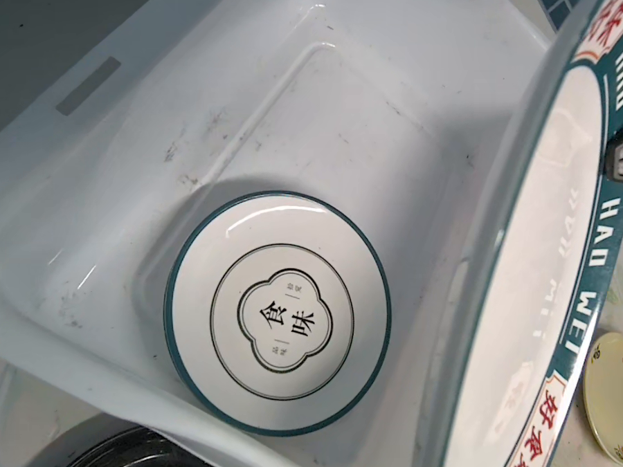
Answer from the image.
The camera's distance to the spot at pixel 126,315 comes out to 0.358 metres.
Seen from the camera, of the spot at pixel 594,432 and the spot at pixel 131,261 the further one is the spot at pixel 594,432.
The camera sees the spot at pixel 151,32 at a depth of 0.257 metres.
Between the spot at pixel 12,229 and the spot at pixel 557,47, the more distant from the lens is the spot at pixel 12,229.
